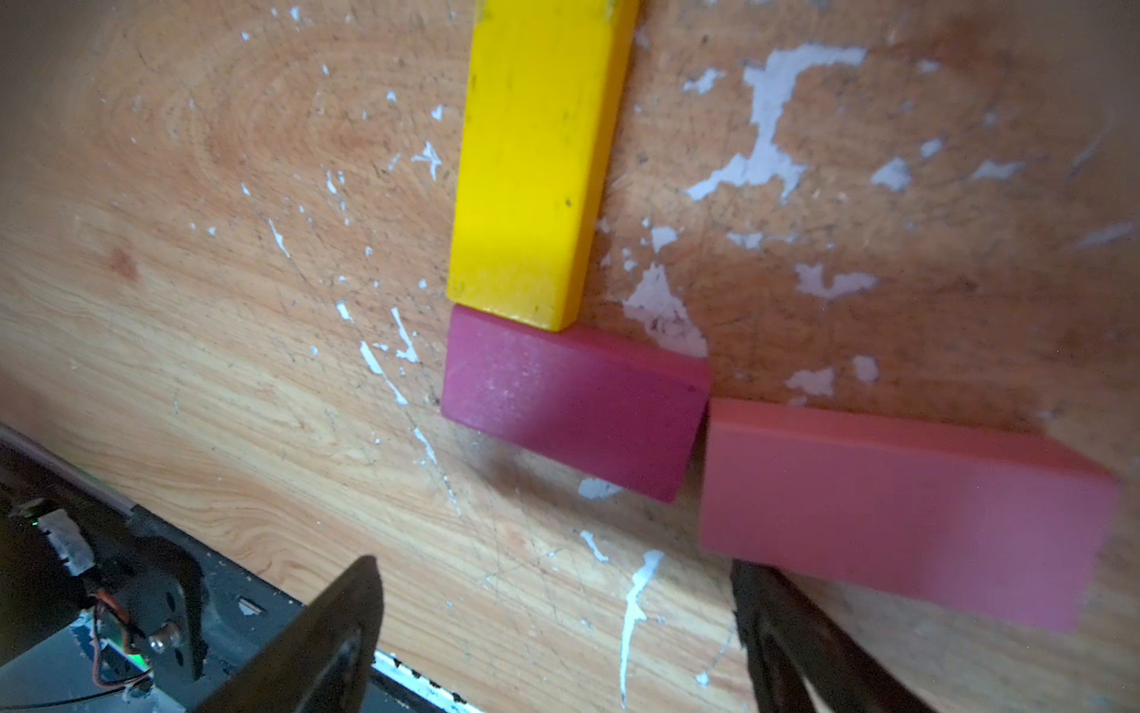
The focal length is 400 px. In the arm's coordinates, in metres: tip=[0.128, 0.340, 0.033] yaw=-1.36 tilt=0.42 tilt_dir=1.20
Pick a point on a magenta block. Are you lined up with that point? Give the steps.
Magenta block: pixel (573, 407)
Going straight down, the gripper lands at: (585, 525)
Offset right in the picture ~ 0.001 m
Offset up in the picture ~ 0.039 m
Picture right, in the arm's axes = (cos(yaw), sin(yaw)) = (cos(-1.36), sin(-1.36)) = (0.209, -0.978)
Picture up, in the arm's axes = (-sin(yaw), cos(yaw)) = (0.978, 0.209)
Move = offset right * picture right + offset up * picture up = 0.001 * (0.209, -0.978) + 0.039 * (0.978, 0.209) = (0.038, 0.007) m
Goal = tip + move = (0.128, 0.340) + (0.038, 0.007) = (0.166, 0.347) m
Length of the move = sqrt(0.038**2 + 0.007**2) = 0.039 m
Lined up (within 0.02 m)? 0.039 >= 0.02, so no
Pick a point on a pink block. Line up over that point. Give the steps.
Pink block: pixel (895, 513)
Going straight down, the gripper lands at: (585, 525)
Offset right in the picture ~ 0.063 m
Offset up in the picture ~ 0.026 m
Picture right, in the arm's axes = (cos(yaw), sin(yaw)) = (cos(-1.36), sin(-1.36)) = (0.209, -0.978)
Picture up, in the arm's axes = (-sin(yaw), cos(yaw)) = (0.978, 0.209)
Move = offset right * picture right + offset up * picture up = 0.063 * (0.209, -0.978) + 0.026 * (0.978, 0.209) = (0.039, -0.056) m
Goal = tip + move = (0.128, 0.340) + (0.039, -0.056) = (0.167, 0.284) m
Length of the move = sqrt(0.039**2 + (-0.056)**2) = 0.068 m
Lined up before moving (within 0.02 m)? 0.068 >= 0.02, so no
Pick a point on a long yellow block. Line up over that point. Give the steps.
Long yellow block: pixel (537, 154)
Going straight down, the gripper lands at: (585, 525)
Offset right in the picture ~ -0.008 m
Offset up in the picture ~ 0.088 m
Picture right, in the arm's axes = (cos(yaw), sin(yaw)) = (cos(-1.36), sin(-1.36)) = (0.209, -0.978)
Picture up, in the arm's axes = (-sin(yaw), cos(yaw)) = (0.978, 0.209)
Move = offset right * picture right + offset up * picture up = -0.008 * (0.209, -0.978) + 0.088 * (0.978, 0.209) = (0.084, 0.026) m
Goal = tip + move = (0.128, 0.340) + (0.084, 0.026) = (0.212, 0.366) m
Length of the move = sqrt(0.084**2 + 0.026**2) = 0.088 m
Lined up before moving (within 0.02 m)? 0.088 >= 0.02, so no
